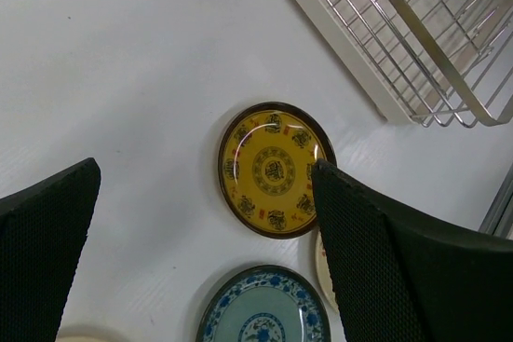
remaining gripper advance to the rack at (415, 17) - 22.4cm.
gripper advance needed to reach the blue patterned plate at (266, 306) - 1.2cm.
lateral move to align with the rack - 19.7cm right.
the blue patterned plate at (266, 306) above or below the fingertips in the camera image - Below.
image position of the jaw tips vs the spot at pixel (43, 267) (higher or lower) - Higher.
